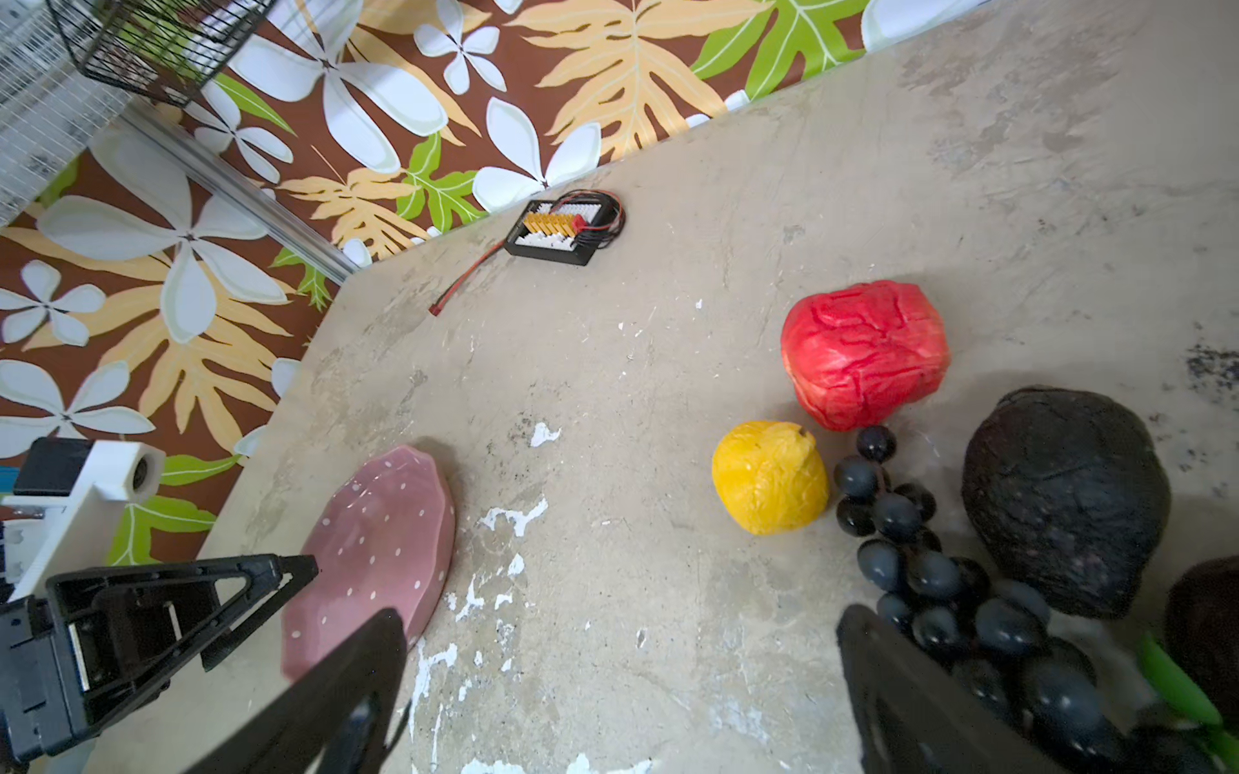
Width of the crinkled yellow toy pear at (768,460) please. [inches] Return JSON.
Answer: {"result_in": 2.1}
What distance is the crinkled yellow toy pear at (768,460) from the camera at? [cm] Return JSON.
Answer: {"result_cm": 21.2}
